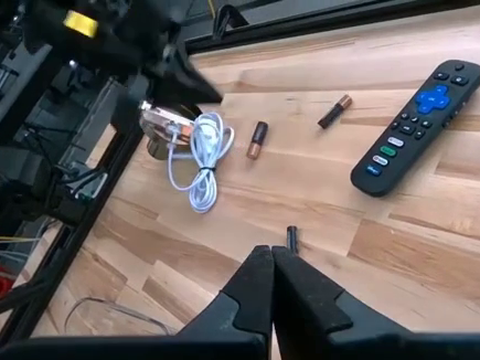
[request] How wide is the black remote, so I know how far to open the claw? Round it.
[reply] About 0.04 m
